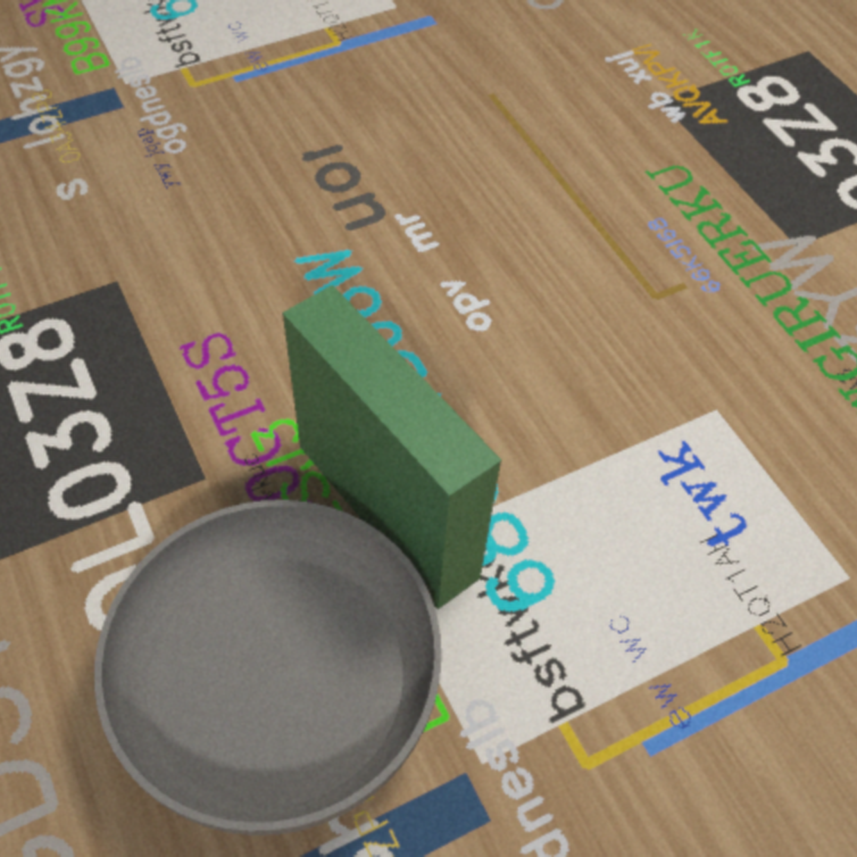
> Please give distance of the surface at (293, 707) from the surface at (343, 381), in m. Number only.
0.11
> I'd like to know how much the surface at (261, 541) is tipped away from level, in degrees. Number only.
54
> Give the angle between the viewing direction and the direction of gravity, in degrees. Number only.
34
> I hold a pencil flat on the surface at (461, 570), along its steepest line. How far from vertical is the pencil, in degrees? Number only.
0
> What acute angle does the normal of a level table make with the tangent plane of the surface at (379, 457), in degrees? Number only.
0
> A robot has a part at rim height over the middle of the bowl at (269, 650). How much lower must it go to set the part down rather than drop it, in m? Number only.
0.02
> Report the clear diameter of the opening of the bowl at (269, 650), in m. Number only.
0.11
